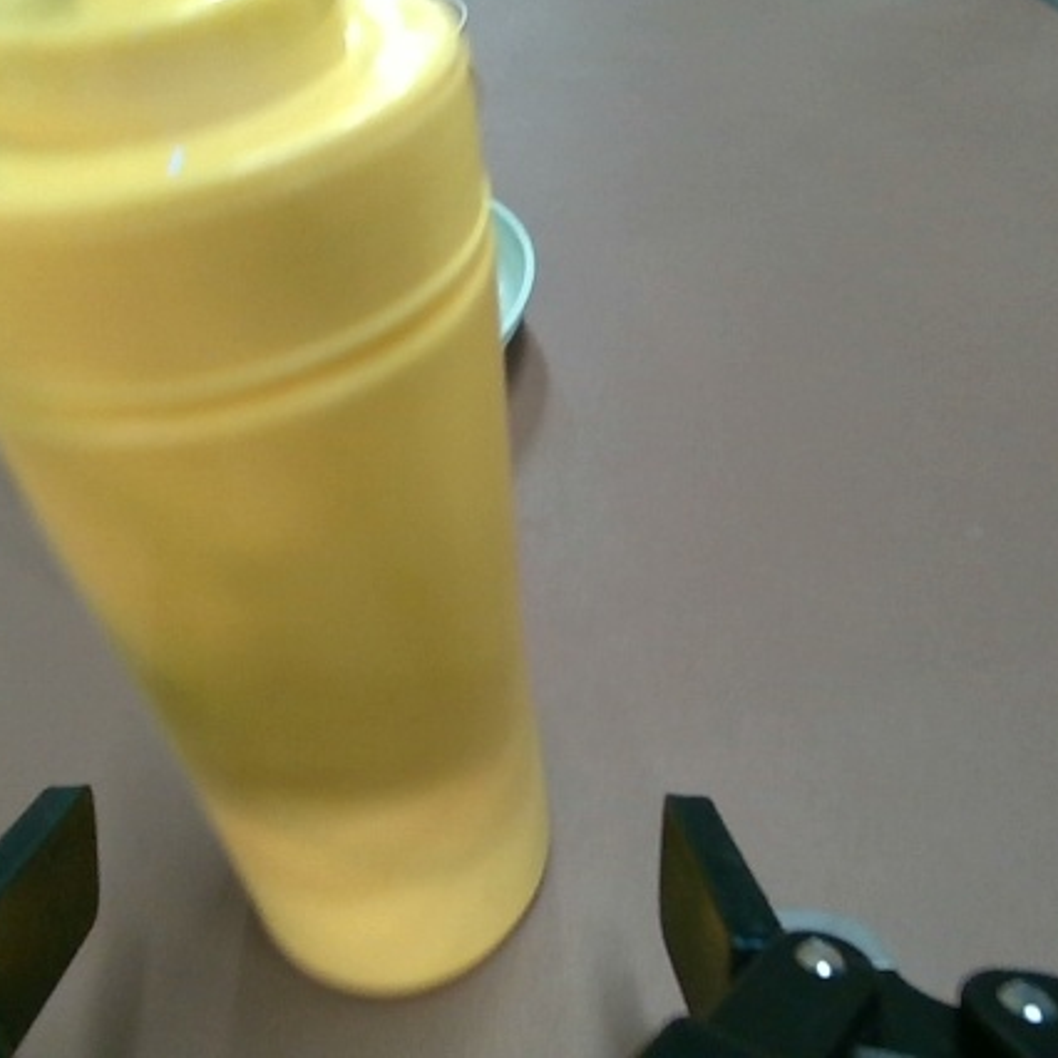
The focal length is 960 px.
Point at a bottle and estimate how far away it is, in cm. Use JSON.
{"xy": [232, 438], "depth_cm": 9.1}
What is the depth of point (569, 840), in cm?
20.2
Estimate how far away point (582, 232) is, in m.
0.408
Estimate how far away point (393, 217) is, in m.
0.086
